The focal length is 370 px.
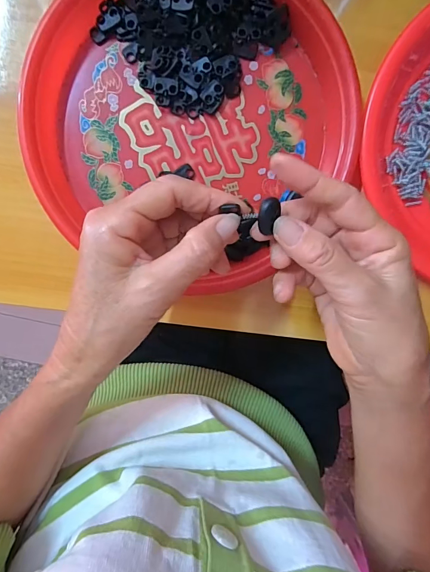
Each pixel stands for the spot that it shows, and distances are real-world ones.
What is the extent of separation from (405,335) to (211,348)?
0.246m

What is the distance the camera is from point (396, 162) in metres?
0.289

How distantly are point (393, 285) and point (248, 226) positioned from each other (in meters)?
0.086

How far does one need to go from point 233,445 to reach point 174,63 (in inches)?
12.09

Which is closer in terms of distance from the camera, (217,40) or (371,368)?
(371,368)

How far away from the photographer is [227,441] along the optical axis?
1.027 feet

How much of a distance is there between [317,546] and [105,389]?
228 mm

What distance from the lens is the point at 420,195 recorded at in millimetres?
296

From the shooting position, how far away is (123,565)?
7.28 inches

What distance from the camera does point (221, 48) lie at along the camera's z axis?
0.855ft

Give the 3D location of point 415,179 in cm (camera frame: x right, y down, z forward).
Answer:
(15.9, -8.6, 29.2)

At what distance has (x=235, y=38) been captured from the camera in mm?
263

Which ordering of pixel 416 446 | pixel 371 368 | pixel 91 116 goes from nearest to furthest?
pixel 371 368, pixel 416 446, pixel 91 116

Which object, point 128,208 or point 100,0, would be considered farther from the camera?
point 100,0

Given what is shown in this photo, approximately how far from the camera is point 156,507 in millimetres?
233

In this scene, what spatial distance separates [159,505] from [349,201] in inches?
8.56

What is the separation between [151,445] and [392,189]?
286mm

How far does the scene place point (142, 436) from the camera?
319 millimetres

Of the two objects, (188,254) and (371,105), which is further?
(371,105)

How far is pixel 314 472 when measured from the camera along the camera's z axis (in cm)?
39.4

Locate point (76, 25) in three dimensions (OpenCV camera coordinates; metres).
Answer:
(-0.099, -0.187, 0.248)

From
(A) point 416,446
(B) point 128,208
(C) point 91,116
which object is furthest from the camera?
(C) point 91,116

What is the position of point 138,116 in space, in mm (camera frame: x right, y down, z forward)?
(-60, -132, 275)
